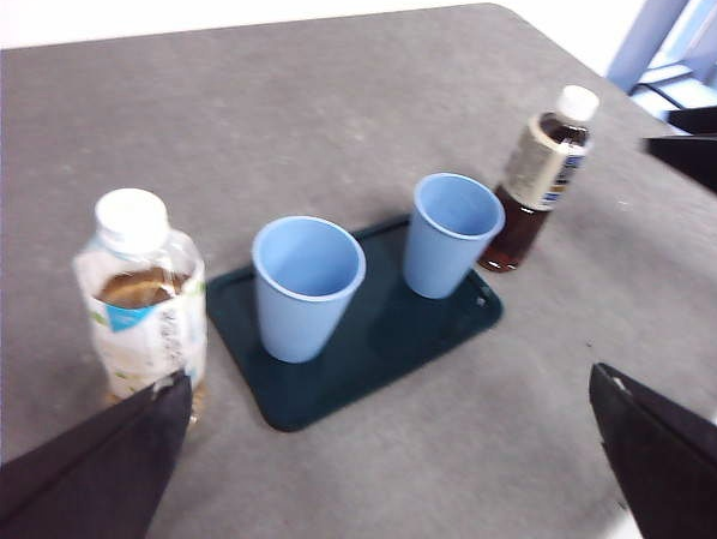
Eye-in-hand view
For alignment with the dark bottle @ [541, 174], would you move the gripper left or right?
right
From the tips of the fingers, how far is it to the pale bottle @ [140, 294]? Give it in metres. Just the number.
0.216
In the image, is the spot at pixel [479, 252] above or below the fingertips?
above
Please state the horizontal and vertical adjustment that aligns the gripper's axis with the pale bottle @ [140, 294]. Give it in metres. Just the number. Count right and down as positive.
[-0.135, 0.053]
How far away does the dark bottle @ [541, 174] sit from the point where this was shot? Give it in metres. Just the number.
0.523
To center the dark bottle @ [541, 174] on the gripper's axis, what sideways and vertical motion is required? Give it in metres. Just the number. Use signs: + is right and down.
[0.141, 0.043]
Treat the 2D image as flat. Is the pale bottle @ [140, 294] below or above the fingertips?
above
